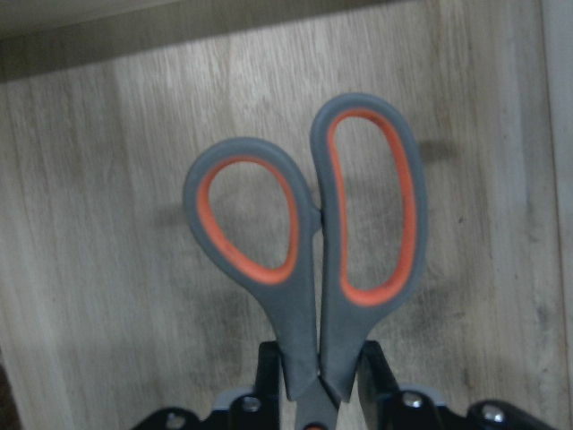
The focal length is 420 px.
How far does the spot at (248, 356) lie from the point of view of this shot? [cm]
19.4

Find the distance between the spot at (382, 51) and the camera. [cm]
17.1

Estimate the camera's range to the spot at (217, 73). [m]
0.177

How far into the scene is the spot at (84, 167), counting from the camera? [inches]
7.5

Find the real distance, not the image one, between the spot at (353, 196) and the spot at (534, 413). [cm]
10.7

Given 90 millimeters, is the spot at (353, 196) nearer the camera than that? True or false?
False

